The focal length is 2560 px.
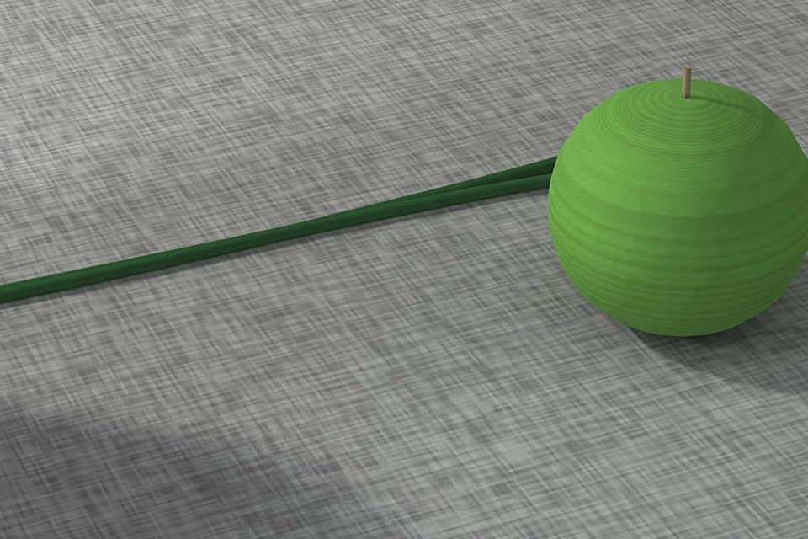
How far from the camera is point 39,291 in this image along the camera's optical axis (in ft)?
2.720

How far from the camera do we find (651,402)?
0.773m

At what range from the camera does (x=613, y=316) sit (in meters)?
0.790

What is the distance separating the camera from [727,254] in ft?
2.496

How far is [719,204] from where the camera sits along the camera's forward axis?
0.758 meters

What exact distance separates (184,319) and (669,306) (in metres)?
0.157

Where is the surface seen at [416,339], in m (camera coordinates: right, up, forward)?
(0.004, -0.022, 0.806)

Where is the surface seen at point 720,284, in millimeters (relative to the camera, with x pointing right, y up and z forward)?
(95, -4, 766)

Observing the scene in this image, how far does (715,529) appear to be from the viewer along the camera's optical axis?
718 millimetres

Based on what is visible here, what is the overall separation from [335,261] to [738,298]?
0.477ft

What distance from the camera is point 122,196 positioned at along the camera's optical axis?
888 millimetres

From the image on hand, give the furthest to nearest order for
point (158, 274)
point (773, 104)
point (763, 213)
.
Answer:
1. point (773, 104)
2. point (158, 274)
3. point (763, 213)

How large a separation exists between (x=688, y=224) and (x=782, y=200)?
32 millimetres

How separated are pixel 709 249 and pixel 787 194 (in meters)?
0.031

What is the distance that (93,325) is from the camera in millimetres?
816

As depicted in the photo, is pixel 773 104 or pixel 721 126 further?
pixel 773 104

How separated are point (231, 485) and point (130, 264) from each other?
0.410 feet

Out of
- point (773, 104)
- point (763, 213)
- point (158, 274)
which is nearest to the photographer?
point (763, 213)

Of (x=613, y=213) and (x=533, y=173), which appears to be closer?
(x=613, y=213)

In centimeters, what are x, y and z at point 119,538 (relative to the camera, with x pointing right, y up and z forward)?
(-8.0, -7.5, 71.8)

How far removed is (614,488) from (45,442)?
0.555 feet

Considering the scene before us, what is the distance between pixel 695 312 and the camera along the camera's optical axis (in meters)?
0.772
